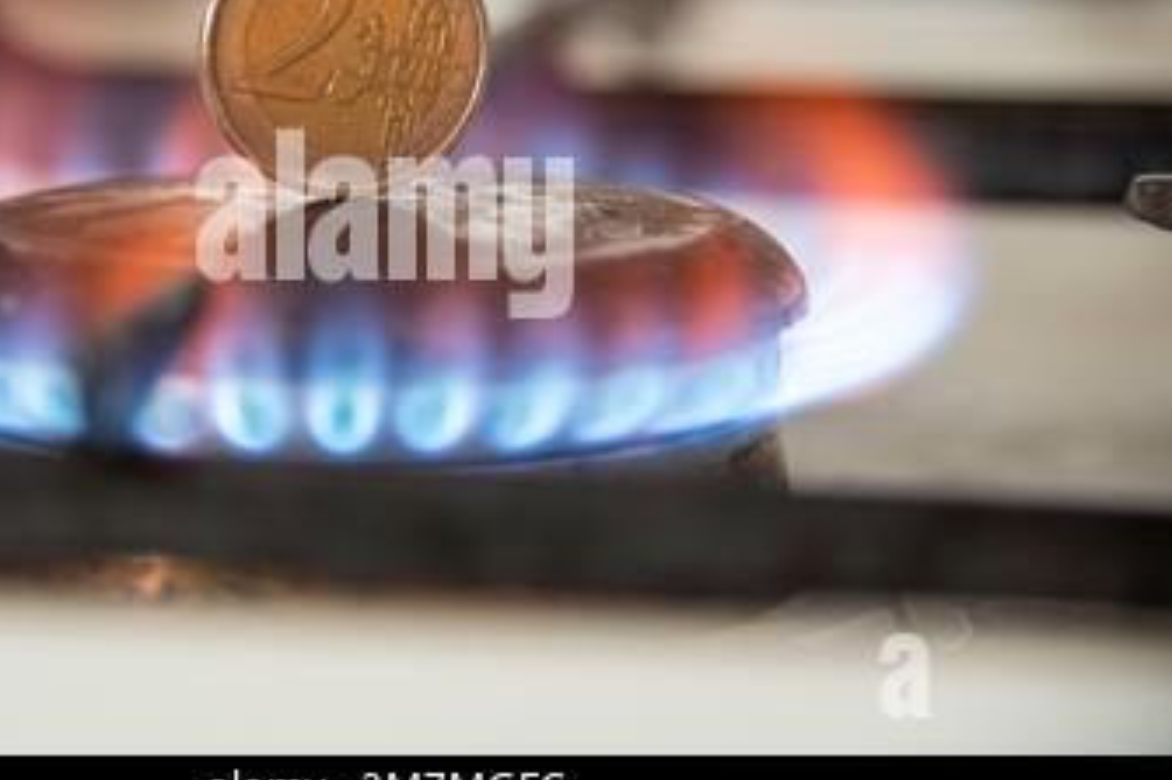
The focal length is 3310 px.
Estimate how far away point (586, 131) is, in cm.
36.1
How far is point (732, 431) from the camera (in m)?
0.289
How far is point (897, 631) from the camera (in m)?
0.299
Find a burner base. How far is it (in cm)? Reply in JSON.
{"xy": [243, 585], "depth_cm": 28.5}
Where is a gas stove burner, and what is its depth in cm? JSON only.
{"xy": [348, 348], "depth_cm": 27.5}
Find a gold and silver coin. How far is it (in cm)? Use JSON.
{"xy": [344, 40], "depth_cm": 31.1}
